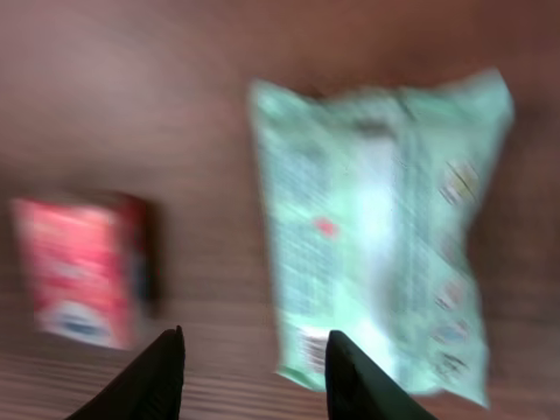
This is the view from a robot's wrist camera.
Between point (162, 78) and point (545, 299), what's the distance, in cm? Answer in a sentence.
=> I get 18.4 centimetres.
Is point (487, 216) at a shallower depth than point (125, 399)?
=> no
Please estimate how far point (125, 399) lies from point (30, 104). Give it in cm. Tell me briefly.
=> Approximately 19.7 centimetres.
